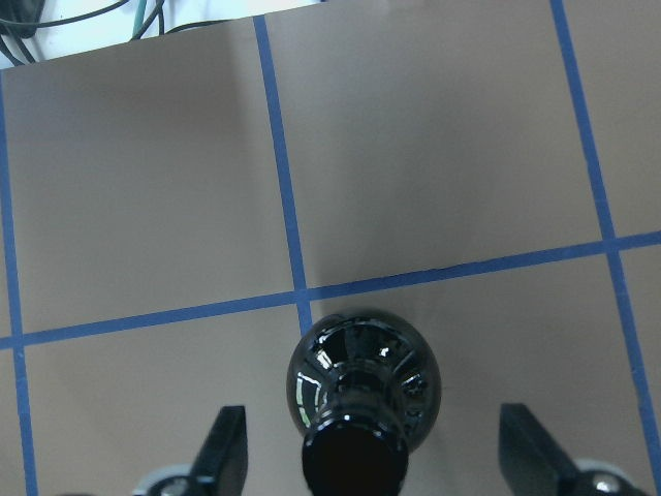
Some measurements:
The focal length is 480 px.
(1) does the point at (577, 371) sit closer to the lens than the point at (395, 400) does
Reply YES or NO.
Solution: NO.
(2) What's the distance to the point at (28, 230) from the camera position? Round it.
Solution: 40 centimeters.
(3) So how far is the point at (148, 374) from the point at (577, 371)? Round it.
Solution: 33 centimeters.
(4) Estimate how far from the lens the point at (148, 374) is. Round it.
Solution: 38 centimeters.
